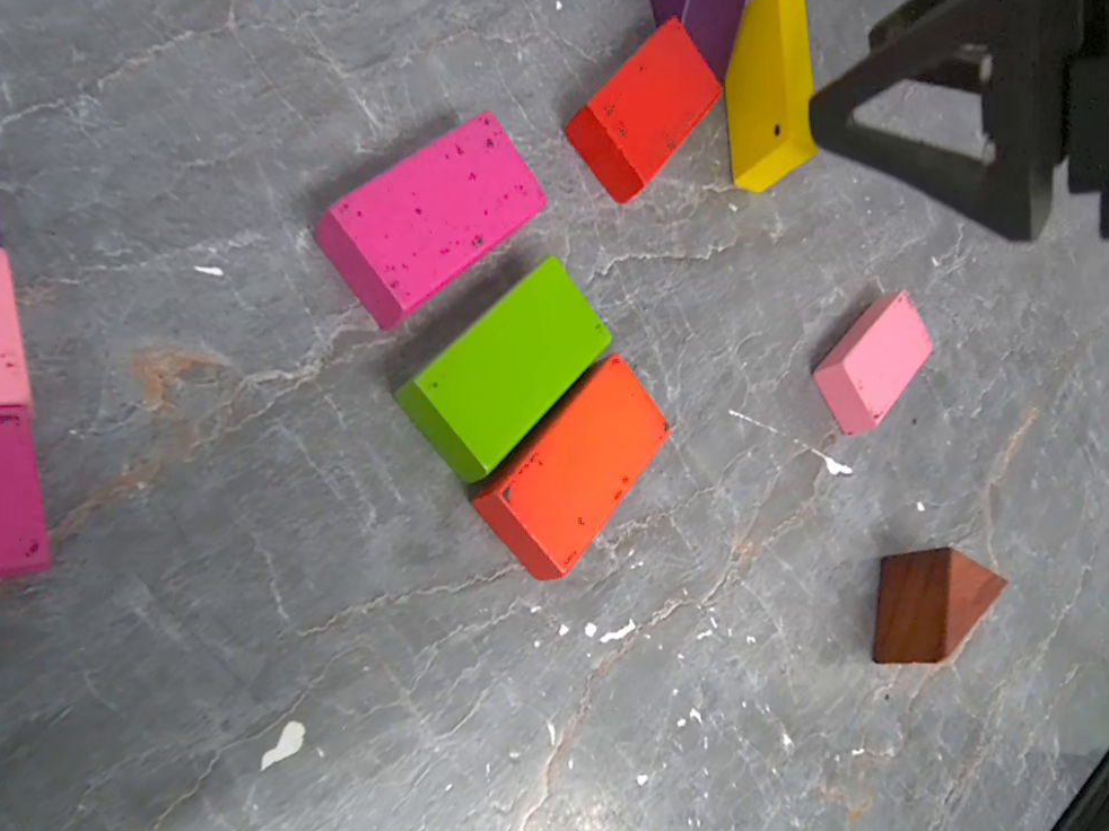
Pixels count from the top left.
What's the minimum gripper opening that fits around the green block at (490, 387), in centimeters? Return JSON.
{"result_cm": 2.8}
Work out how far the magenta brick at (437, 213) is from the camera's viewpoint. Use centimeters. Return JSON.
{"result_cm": 19.7}
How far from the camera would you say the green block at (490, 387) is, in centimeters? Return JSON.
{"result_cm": 19.9}
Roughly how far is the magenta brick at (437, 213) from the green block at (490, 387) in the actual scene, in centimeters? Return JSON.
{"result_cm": 4.4}
